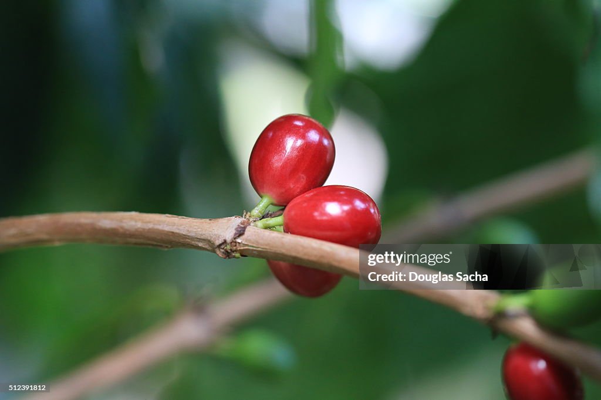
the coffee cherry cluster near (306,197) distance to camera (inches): 4.7
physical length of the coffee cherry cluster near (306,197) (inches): 1.1
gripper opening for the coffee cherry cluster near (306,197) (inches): 0.7
